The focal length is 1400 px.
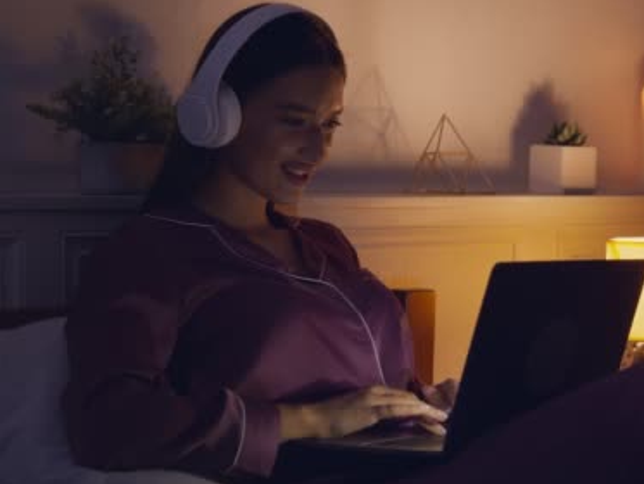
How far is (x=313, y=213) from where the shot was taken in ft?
8.01

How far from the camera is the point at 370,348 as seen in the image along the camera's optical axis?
200cm

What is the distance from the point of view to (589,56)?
301 cm

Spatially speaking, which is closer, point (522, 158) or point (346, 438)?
point (346, 438)

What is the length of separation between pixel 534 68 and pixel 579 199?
31cm

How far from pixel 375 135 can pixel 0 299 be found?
35.0 inches

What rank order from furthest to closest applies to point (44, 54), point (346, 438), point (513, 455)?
point (44, 54) → point (346, 438) → point (513, 455)

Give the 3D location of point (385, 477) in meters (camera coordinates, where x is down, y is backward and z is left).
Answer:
(0.28, -1.65, -0.08)

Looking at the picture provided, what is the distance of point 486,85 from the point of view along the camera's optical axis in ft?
9.38

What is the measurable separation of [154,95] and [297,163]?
1.36 feet

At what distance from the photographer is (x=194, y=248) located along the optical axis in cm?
187

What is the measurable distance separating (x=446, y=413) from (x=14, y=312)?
642 mm

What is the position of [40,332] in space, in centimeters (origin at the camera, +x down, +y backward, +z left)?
(12, -185, 37)

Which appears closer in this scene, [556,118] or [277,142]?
[277,142]

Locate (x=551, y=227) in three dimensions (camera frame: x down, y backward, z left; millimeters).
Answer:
(-30, -2826, -463)

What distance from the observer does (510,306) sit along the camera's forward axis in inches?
64.0

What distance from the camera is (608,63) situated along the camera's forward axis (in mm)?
3048

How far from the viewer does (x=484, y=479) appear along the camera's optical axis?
1.50 metres

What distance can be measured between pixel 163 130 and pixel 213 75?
1.24ft

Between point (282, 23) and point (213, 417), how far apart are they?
1.91 feet

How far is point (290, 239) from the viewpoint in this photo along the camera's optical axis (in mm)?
2065

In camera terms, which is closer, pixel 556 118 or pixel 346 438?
pixel 346 438

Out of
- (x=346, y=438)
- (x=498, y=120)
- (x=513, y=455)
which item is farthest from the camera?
(x=498, y=120)
